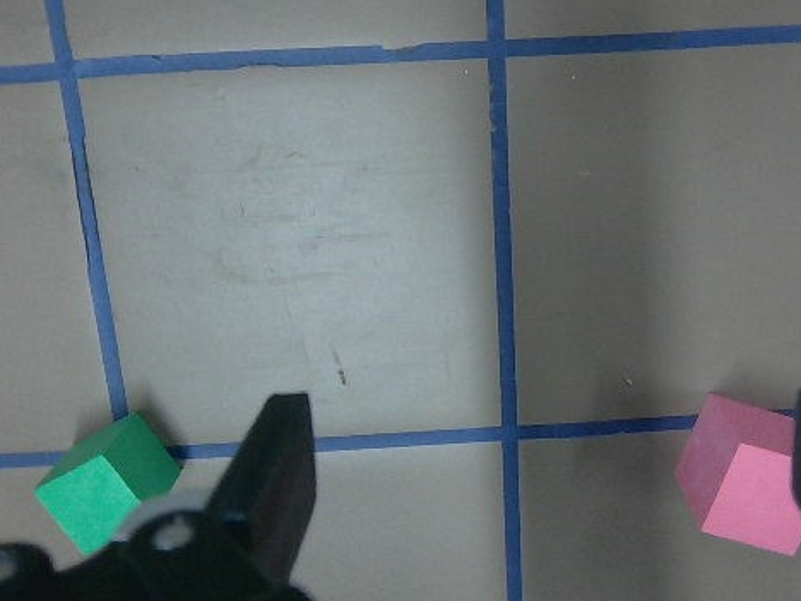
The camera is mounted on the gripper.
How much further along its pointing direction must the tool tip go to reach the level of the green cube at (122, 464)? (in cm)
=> about 26.7 cm
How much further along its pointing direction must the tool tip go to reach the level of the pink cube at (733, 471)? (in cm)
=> about 26.7 cm
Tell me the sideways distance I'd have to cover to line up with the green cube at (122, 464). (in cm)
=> left by 23.2 cm
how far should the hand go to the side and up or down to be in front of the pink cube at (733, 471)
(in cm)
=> right by 11.7 cm, down by 16.5 cm
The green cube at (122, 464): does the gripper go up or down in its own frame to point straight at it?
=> down
